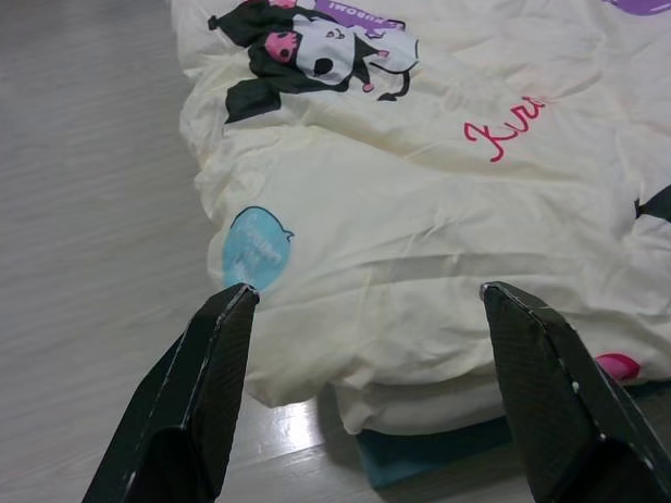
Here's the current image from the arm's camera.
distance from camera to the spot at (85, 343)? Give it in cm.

84.1 cm

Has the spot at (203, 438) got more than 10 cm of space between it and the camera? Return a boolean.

false

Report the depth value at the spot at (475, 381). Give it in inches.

14.1 in

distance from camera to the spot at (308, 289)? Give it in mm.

356 mm

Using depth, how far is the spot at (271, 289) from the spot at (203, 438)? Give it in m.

0.308 m

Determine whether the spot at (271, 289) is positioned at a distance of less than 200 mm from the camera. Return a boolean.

false

